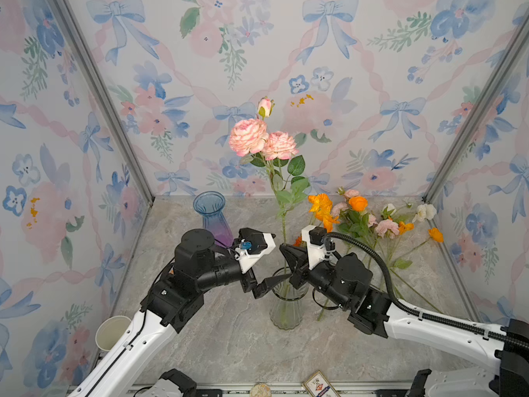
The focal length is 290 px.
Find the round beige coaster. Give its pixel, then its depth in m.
(260, 394), 0.775 m
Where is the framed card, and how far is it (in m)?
(323, 393), 0.762 m
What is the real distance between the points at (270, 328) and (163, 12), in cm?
92.3
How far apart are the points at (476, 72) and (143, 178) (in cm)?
120.1
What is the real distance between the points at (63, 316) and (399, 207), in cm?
119.8
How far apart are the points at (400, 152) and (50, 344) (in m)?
1.24
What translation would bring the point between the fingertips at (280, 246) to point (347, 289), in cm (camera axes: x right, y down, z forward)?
12.5, 7.5, -14.7
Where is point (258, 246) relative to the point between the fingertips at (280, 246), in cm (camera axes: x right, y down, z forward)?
-4.5, -1.2, -20.5
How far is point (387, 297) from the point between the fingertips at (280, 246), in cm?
26.3
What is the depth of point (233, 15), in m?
0.77
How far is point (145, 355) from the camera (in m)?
0.45
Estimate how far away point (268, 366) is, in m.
0.82
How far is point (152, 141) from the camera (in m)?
1.06
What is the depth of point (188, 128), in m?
1.02
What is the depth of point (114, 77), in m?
0.89
